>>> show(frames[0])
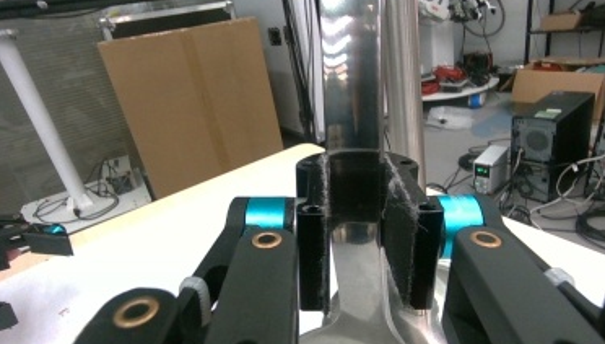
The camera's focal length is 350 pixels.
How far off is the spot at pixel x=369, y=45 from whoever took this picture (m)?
0.09 metres
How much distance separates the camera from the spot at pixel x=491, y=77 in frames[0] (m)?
2.82 metres
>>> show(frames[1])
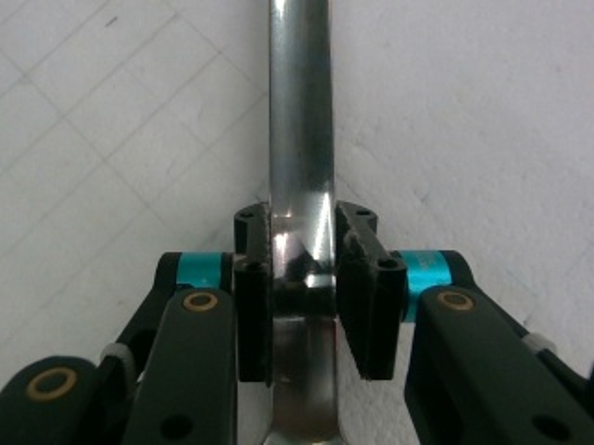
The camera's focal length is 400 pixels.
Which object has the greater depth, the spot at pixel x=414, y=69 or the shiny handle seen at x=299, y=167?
the spot at pixel x=414, y=69
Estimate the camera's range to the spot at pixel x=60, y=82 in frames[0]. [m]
2.01 metres
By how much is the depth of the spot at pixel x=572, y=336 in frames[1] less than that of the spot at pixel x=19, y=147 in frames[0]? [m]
1.97 metres
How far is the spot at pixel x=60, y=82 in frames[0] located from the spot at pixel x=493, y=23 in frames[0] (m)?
3.19 metres
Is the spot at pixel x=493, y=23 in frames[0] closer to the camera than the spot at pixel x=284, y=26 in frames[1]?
nope
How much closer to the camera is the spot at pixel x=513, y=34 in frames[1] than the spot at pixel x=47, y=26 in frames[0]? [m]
1.80 metres
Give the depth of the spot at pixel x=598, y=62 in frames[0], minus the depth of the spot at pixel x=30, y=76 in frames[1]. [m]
1.99 metres
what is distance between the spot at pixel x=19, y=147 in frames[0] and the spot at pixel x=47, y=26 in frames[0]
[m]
0.71 metres
